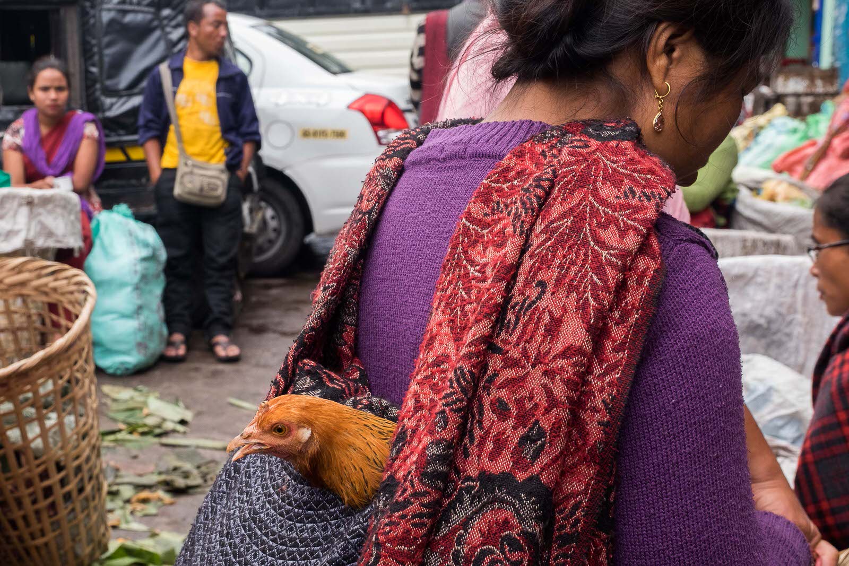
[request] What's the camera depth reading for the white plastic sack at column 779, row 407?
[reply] It's roughly 13.8 ft from the lens.
